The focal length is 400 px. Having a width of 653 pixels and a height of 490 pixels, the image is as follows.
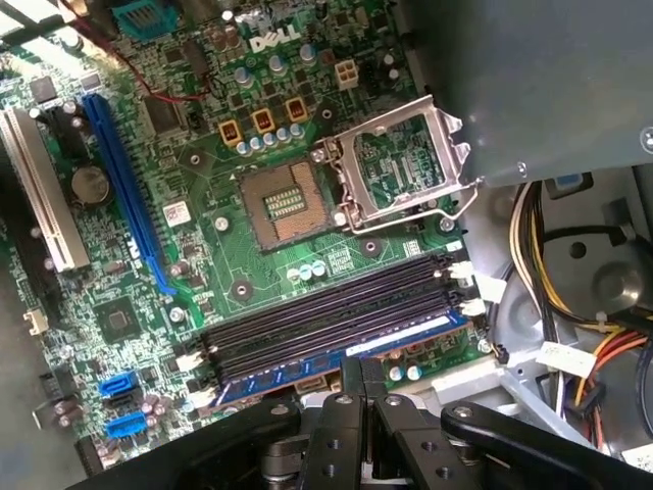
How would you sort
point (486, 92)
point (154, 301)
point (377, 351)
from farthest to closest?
point (154, 301), point (377, 351), point (486, 92)

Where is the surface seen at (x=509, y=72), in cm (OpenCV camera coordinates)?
(6.4, -6.2, 14.0)

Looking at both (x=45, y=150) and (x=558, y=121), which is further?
(x=45, y=150)

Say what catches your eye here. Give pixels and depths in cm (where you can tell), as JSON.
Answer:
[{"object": "green motherboard", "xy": [205, 204], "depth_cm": 22.0}, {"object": "long dark ram", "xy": [337, 352]}]

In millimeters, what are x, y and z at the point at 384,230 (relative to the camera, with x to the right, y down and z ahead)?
(31, -11, 222)

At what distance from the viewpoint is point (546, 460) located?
88 mm

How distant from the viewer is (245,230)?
0.22m

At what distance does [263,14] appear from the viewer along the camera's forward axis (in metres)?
0.21

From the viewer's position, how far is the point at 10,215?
0.21 metres

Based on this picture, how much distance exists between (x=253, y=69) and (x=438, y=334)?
0.17 metres

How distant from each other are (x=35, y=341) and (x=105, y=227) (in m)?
0.08

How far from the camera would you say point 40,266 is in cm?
21.3

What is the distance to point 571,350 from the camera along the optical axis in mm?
200

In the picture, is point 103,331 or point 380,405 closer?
point 380,405

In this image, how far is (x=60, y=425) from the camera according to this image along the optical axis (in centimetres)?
22.1

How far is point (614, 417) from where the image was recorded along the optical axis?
0.721 ft

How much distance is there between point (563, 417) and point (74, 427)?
27.3 cm

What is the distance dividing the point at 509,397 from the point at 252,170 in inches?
7.67
